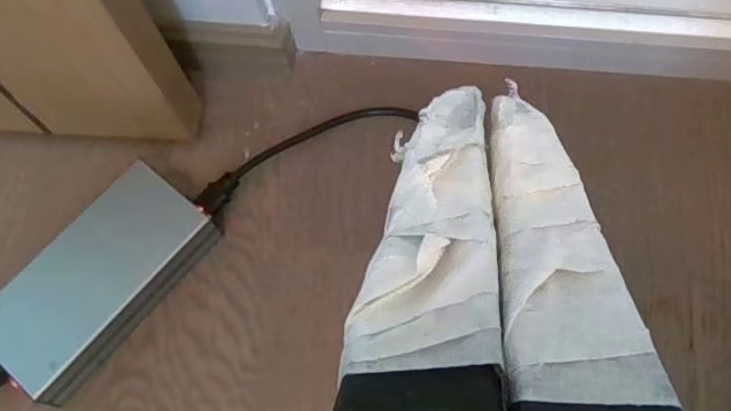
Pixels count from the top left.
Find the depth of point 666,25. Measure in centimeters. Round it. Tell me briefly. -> 74 cm.
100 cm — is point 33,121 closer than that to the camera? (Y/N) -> Y
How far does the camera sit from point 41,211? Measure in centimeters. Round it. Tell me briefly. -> Approximately 80 cm.
